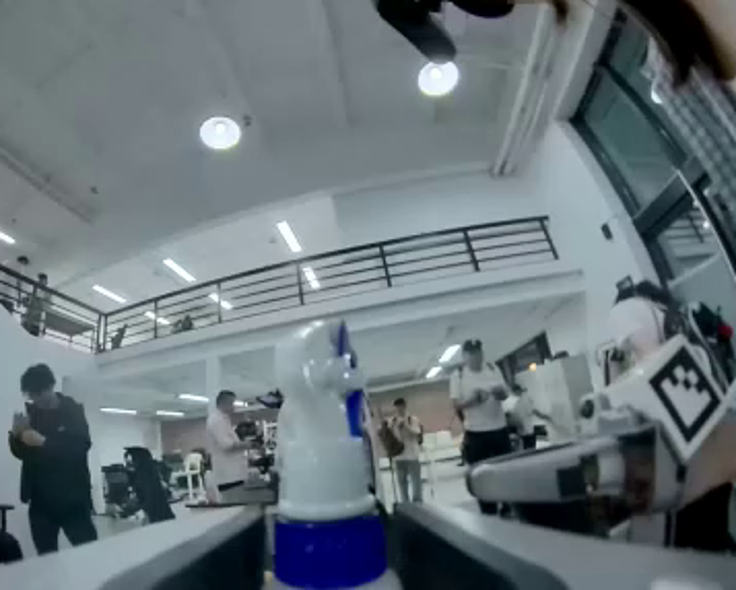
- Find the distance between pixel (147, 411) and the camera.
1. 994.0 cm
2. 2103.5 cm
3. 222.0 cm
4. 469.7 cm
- 4
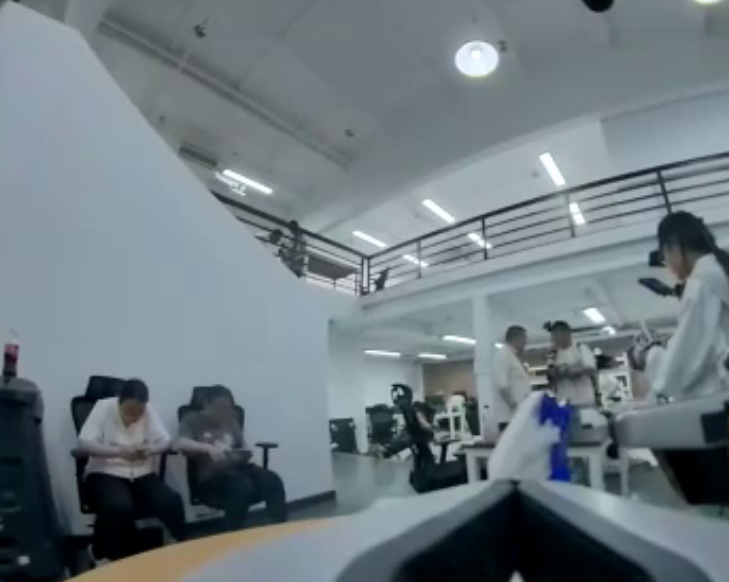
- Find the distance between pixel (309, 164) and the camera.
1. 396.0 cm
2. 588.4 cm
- 2
